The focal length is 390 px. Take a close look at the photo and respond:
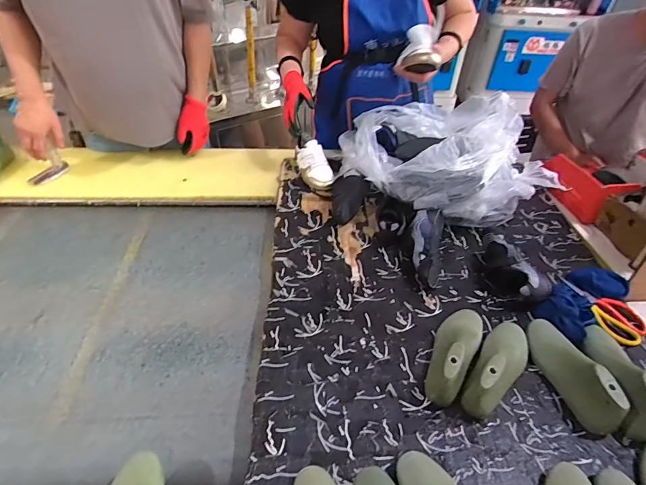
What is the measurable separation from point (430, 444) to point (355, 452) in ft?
0.405

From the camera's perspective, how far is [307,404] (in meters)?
0.661

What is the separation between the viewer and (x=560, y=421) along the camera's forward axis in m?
0.674

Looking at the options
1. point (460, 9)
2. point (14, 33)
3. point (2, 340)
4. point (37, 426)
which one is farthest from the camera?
point (460, 9)

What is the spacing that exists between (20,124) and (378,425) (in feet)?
3.719

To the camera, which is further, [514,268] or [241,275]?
[241,275]

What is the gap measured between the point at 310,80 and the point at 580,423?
1.656 metres

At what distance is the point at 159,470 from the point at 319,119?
43.62 inches

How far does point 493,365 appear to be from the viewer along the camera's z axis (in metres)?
0.639

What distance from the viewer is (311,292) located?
845 mm

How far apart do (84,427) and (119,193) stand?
2.197ft

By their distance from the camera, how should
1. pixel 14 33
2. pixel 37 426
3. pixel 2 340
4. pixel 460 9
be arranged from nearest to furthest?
pixel 37 426 → pixel 2 340 → pixel 14 33 → pixel 460 9

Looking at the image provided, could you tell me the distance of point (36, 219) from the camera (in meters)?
1.048

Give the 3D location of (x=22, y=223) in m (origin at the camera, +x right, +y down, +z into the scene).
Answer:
(-0.790, -0.051, 1.035)

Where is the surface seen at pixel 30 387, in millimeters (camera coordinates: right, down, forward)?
(-535, 264, 718)

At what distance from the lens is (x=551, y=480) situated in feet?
1.936

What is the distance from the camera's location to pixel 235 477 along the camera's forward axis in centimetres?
63.0

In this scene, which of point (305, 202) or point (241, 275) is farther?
point (305, 202)

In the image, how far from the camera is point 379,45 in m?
1.111

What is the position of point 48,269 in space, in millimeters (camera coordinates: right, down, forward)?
(-644, 63, 924)

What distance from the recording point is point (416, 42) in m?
0.983

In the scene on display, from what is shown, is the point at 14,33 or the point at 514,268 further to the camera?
the point at 14,33

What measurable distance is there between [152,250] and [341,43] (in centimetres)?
79.5
